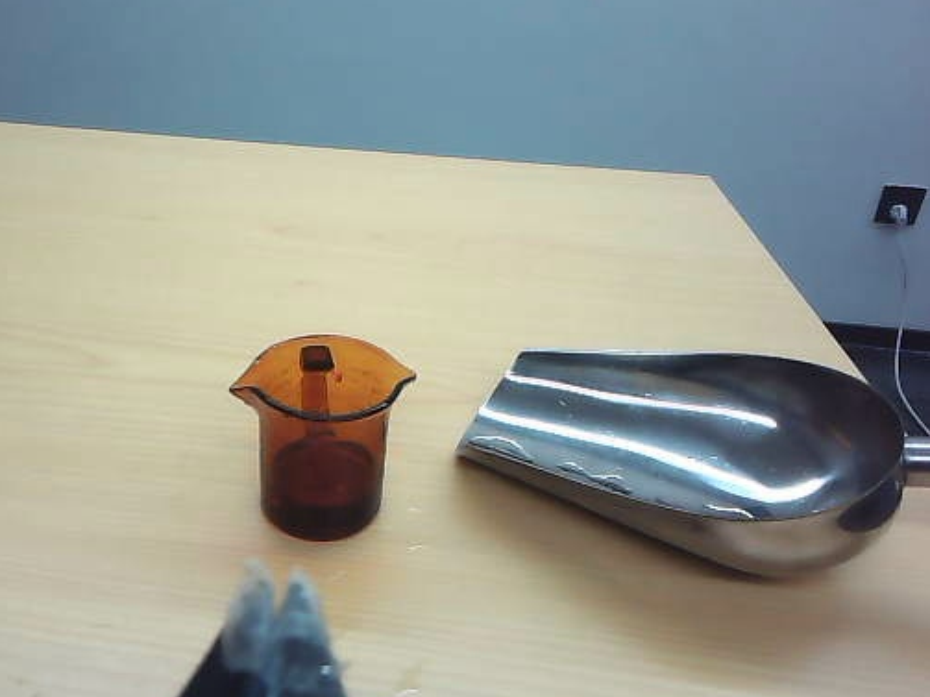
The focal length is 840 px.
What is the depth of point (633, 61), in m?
1.777
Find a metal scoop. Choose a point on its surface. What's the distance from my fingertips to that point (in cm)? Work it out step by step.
Where the fingertips would meet: at (279, 598), depth ≈ 9.6 cm
Metal scoop: at (768, 466), depth ≈ 34.1 cm
Ahead = object depth − fingertip depth = 34.1 − 9.6 = 24.5 cm
Right of the fingertips ≈ 17.4 cm
Down from the fingertips ≈ 4.2 cm
Distance = √(ahead² + right² + down²) = √(24.5² + 17.4² + 4.2²) = 30.3 cm
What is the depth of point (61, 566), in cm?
31.0
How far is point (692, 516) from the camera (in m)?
0.297
